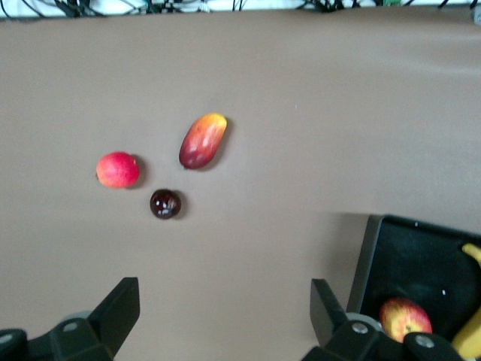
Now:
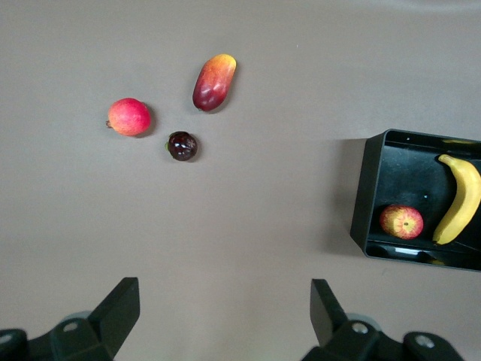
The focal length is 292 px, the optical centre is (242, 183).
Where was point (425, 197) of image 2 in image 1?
[443, 293]
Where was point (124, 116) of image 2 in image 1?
[111, 170]
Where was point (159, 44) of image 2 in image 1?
[156, 99]
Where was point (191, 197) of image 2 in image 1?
[171, 256]
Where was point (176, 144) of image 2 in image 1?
[157, 203]
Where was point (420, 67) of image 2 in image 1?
[442, 136]
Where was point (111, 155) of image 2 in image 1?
[101, 203]
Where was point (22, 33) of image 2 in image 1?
[39, 84]
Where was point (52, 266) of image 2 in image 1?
[36, 306]
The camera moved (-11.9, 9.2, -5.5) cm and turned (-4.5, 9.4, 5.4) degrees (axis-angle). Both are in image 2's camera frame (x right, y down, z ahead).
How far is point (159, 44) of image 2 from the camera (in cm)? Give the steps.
In image 1: (156, 99)
Lens distortion: small
With the camera's turn undone = (156, 99) rotated by (4.5, -9.4, -5.4) degrees = (88, 79)
Shift in x = 88 - 159 = -71 px
Pixels from centre = 88 - 242 = -154 px
Depth = (focal length * move right - pixels from centre * move ahead) / shift = (292 * (-11.9) - (-154) * (-5.5)) / (-71) = (-3474.8 - 847) / (-71) = -4321.8 / (-71) = 60.9 cm
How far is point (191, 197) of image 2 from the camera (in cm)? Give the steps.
In image 1: (171, 256)
Lens distortion: small
With the camera's turn undone = (171, 256) rotated by (4.5, -9.4, -5.4) degrees = (126, 244)
Shift in x = 126 - 191 = -65 px
Pixels from centre = 126 - 242 = -116 px
Depth = (focal length * move right - pixels from centre * move ahead) / shift = (292 * (-11.9) - (-116) * (-5.5)) / (-65) = (-3474.8 - 638) / (-65) = -4112.8 / (-65) = 63.3 cm
